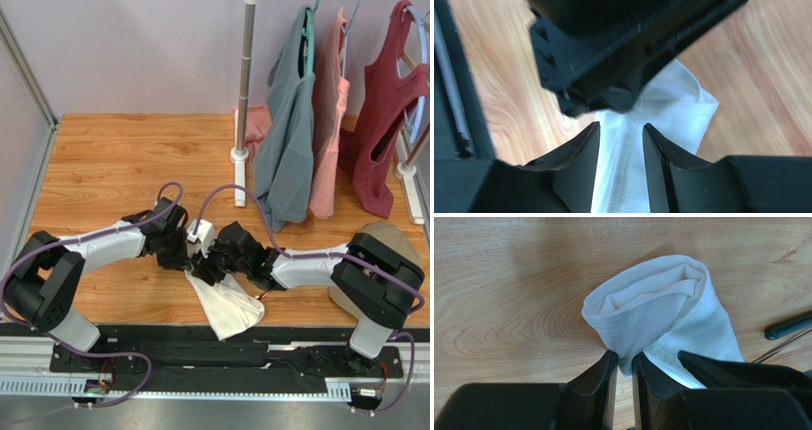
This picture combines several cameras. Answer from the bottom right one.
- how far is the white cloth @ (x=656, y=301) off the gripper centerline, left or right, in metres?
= 0.020 right
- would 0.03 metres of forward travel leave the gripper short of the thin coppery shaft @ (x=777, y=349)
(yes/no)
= yes
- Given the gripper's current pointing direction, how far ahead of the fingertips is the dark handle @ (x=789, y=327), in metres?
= 0.049
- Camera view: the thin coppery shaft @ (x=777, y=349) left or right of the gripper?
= right
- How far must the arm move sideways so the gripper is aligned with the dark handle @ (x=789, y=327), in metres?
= 0.177 right
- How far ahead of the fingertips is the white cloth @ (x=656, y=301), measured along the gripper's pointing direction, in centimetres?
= 0.6
